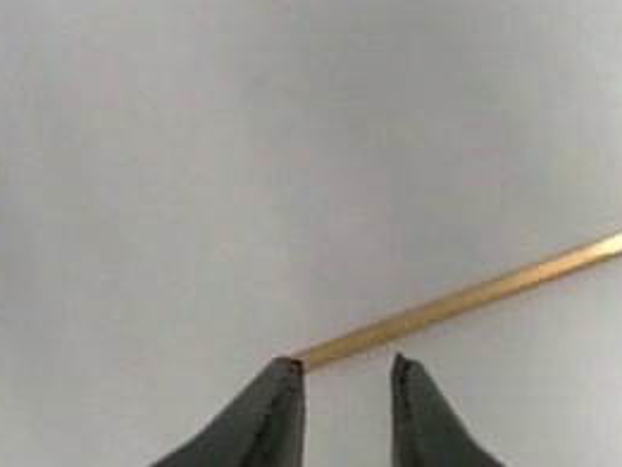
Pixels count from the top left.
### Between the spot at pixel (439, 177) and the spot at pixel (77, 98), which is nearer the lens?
The spot at pixel (439, 177).

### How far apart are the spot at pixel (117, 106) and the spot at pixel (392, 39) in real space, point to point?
10.9 centimeters.

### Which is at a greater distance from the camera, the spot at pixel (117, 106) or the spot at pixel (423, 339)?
The spot at pixel (117, 106).

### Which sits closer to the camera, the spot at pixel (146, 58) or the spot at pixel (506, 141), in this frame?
The spot at pixel (506, 141).

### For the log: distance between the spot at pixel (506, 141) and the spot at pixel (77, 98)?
16.8 centimeters.

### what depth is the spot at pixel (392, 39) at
33.3 centimeters.

